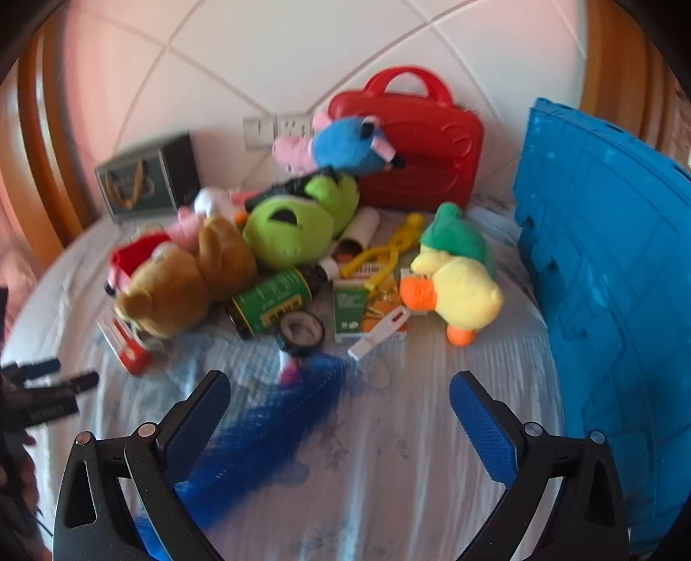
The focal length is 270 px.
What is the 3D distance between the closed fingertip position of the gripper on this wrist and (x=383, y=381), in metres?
0.156

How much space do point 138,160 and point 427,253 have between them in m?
0.605

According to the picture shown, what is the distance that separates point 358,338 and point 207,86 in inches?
24.39

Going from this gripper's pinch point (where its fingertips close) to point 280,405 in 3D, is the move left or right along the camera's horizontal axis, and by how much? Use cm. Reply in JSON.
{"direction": "left", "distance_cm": 5.8}

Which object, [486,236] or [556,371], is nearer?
[556,371]

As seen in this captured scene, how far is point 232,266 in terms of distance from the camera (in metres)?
0.291

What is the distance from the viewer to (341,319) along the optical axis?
30.3 centimetres

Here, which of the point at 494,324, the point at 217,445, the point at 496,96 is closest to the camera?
the point at 217,445

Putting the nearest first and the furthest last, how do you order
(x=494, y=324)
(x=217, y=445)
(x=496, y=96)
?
1. (x=217, y=445)
2. (x=494, y=324)
3. (x=496, y=96)

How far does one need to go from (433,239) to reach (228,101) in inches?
21.14

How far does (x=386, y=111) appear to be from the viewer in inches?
14.04

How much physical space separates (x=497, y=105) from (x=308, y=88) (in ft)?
1.459

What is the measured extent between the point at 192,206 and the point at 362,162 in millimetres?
437

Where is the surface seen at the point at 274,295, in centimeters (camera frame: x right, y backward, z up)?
(-7.2, -28.9, -0.2)

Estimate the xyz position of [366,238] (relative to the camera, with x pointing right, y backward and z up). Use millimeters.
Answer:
(40, -387, 82)

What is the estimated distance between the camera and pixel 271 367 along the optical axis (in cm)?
27.8

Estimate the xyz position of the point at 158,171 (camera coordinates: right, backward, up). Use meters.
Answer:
(-0.393, -0.434, 0.265)

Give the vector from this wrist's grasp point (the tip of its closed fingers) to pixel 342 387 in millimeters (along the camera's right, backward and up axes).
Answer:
(2, -133, -59)

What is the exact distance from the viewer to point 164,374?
0.856 feet

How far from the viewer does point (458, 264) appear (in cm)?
25.3

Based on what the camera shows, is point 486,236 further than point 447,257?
Yes

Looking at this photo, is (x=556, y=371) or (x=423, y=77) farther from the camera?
(x=423, y=77)

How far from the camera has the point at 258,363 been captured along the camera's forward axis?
0.282 meters

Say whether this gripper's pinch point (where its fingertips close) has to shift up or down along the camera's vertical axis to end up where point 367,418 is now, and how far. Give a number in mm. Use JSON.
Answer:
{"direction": "down", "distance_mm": 85}

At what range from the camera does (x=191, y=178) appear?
53.4 cm

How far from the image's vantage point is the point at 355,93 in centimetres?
36.2

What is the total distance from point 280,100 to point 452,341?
0.571m
